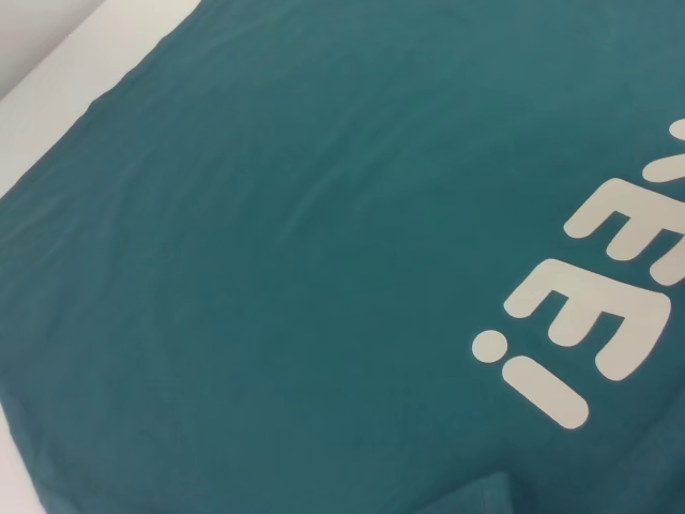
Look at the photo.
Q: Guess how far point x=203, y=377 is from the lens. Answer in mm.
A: 313mm.
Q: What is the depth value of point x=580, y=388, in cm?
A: 22.0cm, roughly.
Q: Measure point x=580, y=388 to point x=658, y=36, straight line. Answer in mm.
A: 173mm
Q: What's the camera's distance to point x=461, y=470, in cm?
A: Approximately 22.3cm.
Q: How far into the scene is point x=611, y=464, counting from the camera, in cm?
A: 20.1cm from the camera.
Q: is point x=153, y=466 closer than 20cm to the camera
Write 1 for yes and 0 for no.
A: 0
